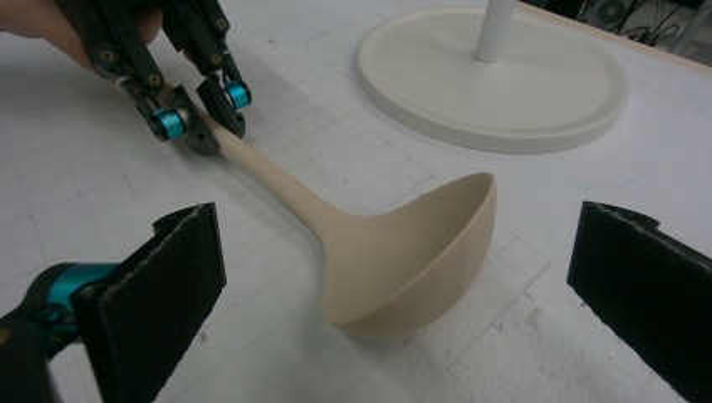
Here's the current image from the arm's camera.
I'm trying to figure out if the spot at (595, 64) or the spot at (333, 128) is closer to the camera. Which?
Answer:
the spot at (333, 128)
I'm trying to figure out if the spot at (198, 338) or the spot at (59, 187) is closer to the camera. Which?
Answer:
the spot at (198, 338)
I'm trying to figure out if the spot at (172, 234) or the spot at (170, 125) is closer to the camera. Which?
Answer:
the spot at (172, 234)
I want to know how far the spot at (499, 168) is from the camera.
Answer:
about 0.221 m
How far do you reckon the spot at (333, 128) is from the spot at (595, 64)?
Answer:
about 0.216 m
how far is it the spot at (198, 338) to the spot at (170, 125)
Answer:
about 0.115 m
